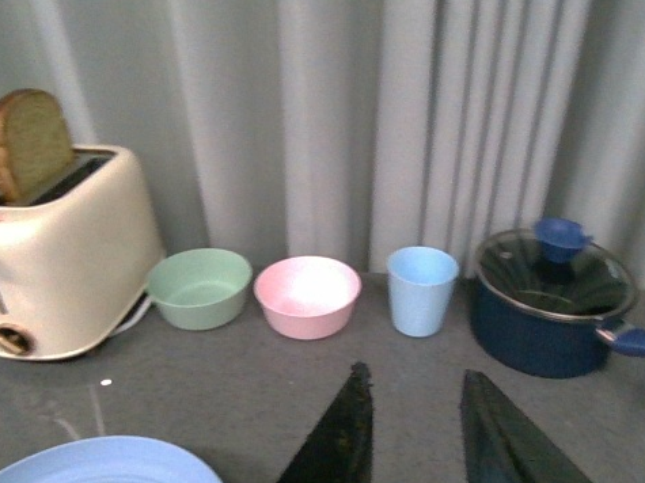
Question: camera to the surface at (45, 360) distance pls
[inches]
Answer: 21.6 in.

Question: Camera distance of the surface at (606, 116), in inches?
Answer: 22.5 in.

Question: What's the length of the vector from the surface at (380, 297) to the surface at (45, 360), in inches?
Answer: 14.4 in.

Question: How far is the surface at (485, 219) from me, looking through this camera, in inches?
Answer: 25.3 in.

